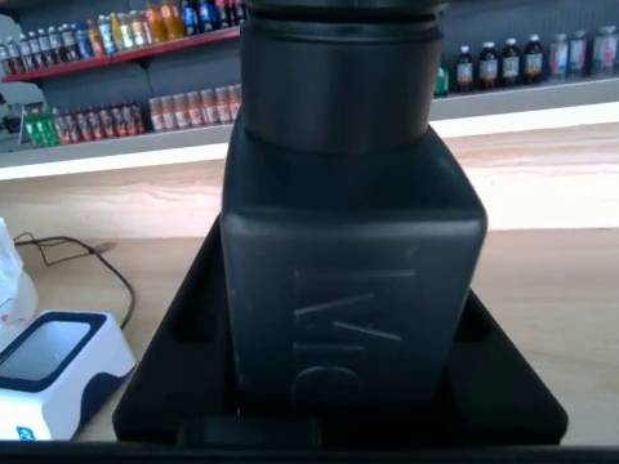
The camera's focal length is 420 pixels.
From the viewpoint of this photo, point (308,315) is 6 centimetres away.
From the viewpoint of this photo, point (213,81) is 229 centimetres away.
From the viewpoint of this photo, point (544,365) is 36 centimetres away.
From the viewpoint of this photo, point (13,337) is 49 centimetres away.
From the viewpoint of this photo, point (50,68) is 218 centimetres away.
